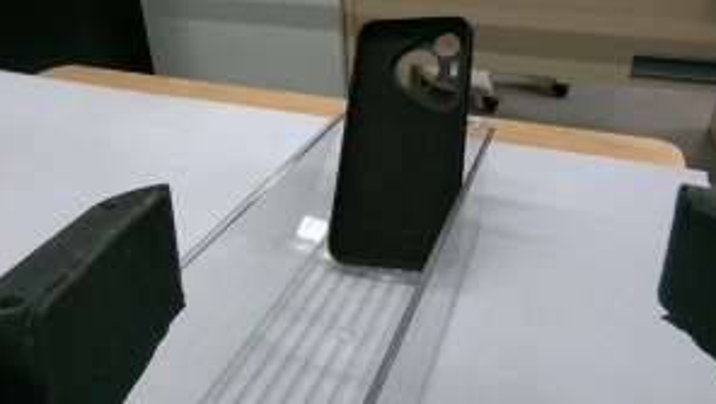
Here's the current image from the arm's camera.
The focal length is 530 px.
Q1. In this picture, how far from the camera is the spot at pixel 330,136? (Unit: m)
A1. 0.326

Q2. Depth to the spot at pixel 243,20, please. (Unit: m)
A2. 1.672

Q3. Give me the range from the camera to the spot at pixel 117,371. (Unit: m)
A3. 0.076

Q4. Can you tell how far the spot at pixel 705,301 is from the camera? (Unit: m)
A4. 0.083

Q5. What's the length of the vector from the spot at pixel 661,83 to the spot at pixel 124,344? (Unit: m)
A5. 1.517

